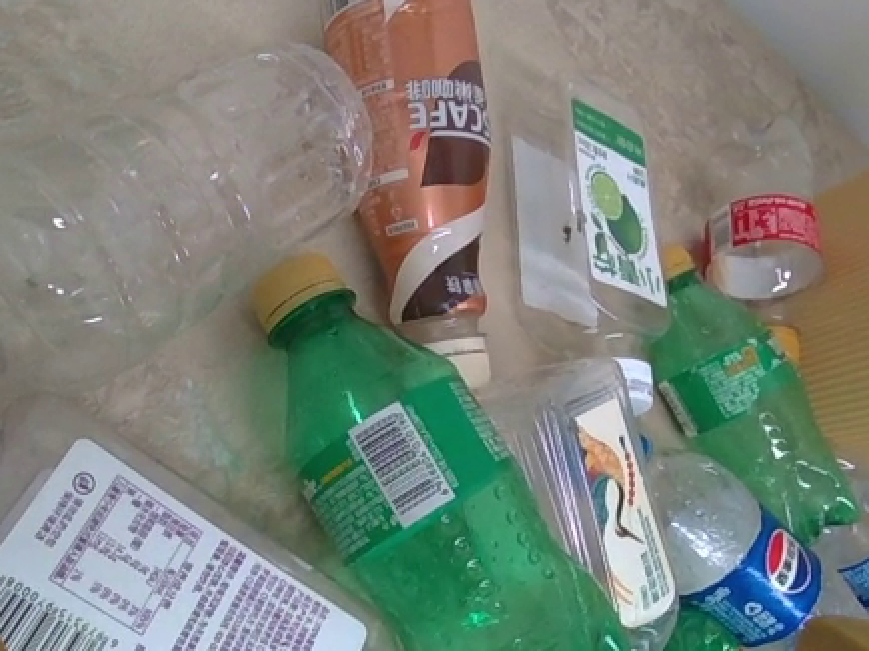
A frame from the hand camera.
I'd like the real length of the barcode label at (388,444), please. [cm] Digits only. 3.1
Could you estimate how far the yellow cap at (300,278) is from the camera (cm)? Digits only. 24.9
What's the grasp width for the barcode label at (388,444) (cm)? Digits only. 1.6
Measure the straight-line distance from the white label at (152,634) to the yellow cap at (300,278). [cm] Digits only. 11.7
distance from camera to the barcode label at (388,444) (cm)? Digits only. 21.6
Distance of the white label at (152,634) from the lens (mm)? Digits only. 180
